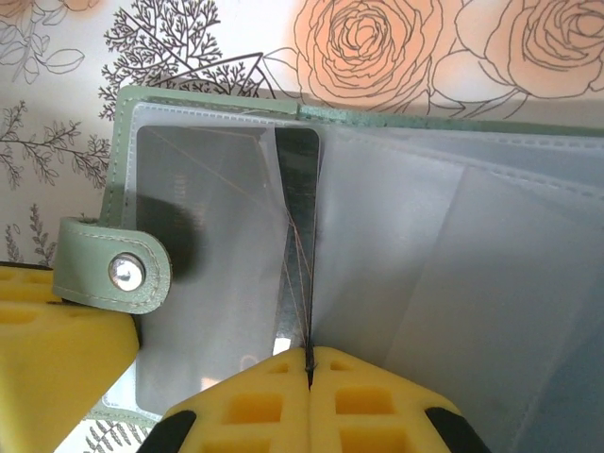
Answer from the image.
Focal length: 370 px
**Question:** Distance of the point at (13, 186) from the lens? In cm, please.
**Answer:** 14.8 centimeters

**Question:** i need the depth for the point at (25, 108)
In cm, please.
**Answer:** 14.2 centimeters

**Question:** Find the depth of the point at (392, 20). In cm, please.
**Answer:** 8.6 centimeters

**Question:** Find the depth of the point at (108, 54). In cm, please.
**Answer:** 12.3 centimeters

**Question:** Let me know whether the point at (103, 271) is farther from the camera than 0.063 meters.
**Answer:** yes

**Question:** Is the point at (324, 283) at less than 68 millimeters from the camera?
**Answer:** no

